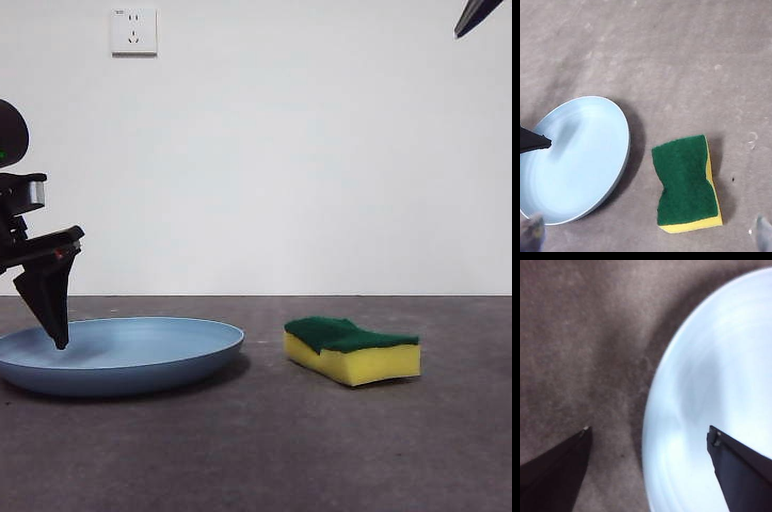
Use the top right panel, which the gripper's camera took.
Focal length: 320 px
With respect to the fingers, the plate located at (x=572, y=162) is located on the left.
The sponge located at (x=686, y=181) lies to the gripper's right.
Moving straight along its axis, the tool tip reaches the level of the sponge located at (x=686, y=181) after 0.199 meters.
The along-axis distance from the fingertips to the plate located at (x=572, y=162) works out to 0.325 meters.
